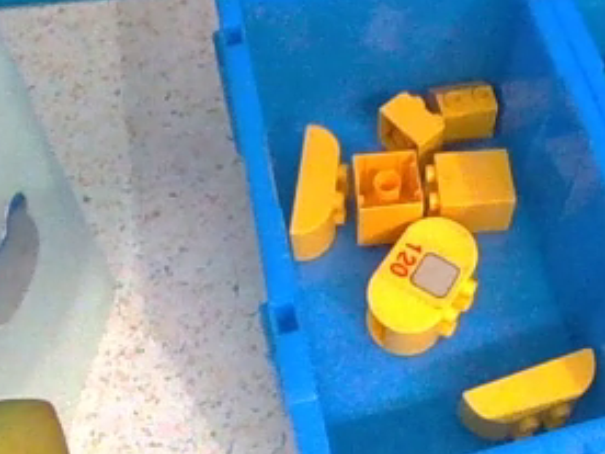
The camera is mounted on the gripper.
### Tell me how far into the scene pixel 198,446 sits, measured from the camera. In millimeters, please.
413 mm

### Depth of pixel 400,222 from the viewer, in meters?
0.423 m

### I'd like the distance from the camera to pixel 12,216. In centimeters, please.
32.2 cm

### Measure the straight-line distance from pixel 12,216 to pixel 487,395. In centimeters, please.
20.6 cm

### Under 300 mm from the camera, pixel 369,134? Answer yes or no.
no

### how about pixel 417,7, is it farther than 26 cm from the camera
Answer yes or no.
yes

